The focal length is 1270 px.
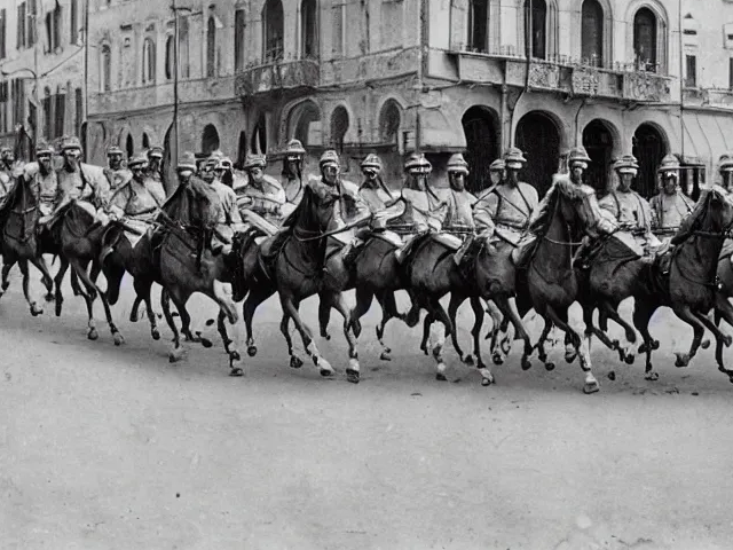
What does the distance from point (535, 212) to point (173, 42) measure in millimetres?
8363

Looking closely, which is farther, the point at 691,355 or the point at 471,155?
the point at 471,155

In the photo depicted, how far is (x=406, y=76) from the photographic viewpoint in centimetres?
1935

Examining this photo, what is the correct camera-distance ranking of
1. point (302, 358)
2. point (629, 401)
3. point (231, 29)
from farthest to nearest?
point (231, 29) → point (302, 358) → point (629, 401)

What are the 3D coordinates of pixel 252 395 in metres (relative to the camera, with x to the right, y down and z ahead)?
(-1.03, 1.09, 11.47)

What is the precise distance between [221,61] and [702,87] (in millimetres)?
6921

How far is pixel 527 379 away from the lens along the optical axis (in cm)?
1216

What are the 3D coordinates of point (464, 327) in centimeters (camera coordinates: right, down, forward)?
(116, 62, 1506)

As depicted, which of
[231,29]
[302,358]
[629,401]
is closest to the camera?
[629,401]

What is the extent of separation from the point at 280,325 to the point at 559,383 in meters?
3.55

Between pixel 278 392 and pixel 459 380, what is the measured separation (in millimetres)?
1755

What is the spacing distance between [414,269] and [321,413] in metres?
2.55

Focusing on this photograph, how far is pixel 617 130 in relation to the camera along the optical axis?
20932mm

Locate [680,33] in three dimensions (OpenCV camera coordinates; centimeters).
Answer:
(472, -362, 1907)

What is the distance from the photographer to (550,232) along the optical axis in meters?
11.7

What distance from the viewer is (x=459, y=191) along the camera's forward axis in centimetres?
1339

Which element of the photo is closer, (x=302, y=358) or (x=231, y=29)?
(x=302, y=358)

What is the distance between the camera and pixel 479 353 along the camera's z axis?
40.0 ft

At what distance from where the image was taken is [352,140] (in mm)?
18548

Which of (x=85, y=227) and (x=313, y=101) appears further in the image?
(x=313, y=101)

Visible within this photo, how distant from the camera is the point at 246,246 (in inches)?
527

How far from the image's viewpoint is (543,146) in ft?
65.8

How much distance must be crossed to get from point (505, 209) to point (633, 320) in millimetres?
2034
